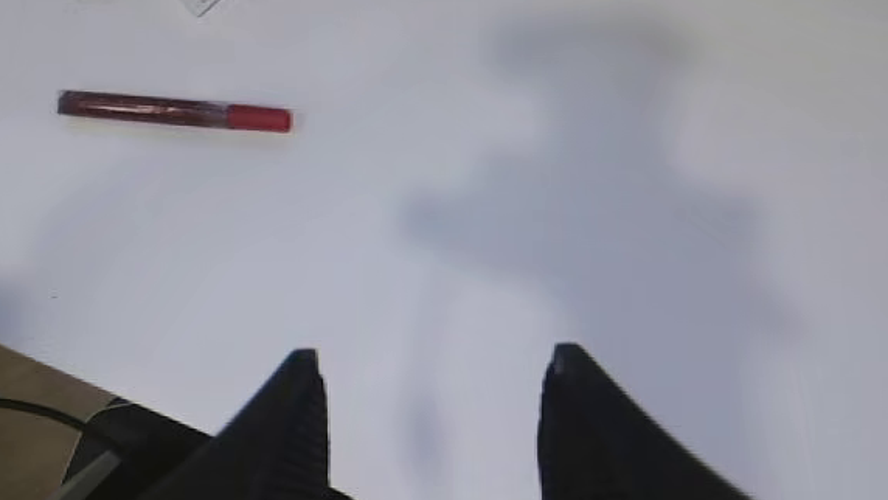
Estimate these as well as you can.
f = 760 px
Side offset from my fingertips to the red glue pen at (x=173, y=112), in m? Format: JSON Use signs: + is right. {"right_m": -0.133}
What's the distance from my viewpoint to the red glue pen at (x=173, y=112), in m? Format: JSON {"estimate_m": 0.415}
